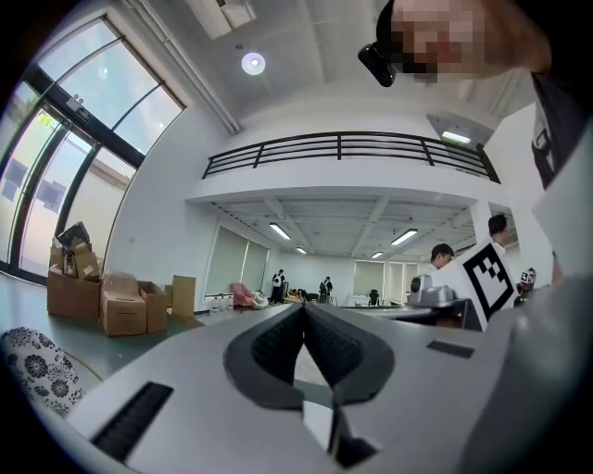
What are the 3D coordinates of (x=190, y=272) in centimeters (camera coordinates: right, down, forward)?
(-256.0, 85.9, 278.8)

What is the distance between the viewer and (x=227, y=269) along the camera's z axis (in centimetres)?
418.2

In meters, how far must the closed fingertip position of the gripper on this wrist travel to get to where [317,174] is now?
1.940

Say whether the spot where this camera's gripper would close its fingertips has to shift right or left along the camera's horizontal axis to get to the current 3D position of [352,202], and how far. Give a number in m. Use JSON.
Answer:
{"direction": "right", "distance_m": 0.972}

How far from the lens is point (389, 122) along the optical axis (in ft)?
7.045

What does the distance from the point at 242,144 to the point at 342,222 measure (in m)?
3.154

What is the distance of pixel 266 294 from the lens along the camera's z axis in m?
6.204

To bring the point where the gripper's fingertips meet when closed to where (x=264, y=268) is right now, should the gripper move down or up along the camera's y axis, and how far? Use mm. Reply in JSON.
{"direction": "down", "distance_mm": 1451}

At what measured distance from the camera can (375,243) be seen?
448.8cm

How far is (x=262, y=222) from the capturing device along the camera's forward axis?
425.2 centimetres

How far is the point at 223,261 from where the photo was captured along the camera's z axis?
4.016m

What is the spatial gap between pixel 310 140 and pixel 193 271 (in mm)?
3871

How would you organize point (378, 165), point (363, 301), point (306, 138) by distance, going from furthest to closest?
point (363, 301), point (306, 138), point (378, 165)

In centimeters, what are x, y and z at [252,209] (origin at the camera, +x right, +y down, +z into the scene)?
(-114.6, -67.2, 336.5)

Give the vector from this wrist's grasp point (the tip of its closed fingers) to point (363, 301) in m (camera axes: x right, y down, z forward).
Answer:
(2.965, 2.914, 5.615)

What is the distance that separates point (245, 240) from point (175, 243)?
2.684m

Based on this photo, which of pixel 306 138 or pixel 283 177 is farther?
pixel 306 138

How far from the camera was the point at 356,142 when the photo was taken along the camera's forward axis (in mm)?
2038

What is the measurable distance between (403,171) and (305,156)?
1.514m

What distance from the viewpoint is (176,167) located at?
2237mm

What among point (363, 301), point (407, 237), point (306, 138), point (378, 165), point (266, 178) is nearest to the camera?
point (378, 165)

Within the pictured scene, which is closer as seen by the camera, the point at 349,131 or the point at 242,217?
the point at 349,131

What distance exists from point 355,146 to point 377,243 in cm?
361.8

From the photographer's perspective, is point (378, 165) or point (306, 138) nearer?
point (378, 165)

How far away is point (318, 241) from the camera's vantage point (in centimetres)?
511.6

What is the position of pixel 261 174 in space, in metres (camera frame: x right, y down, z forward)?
(-0.585, -0.992, 2.087)

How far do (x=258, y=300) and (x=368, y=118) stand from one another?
6.199 m
